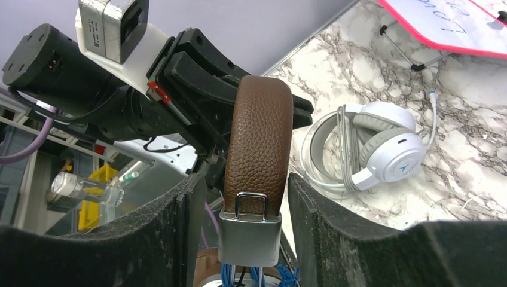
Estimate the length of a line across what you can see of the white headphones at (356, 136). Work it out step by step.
Actual size ≈ 16.3 cm
Edges: (348, 105), (371, 186)
Apparent size = √((371 − 348)² + (186 − 105)²) = 84 px
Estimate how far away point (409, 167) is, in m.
0.433
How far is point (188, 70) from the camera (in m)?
0.186
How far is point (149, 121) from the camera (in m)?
0.235
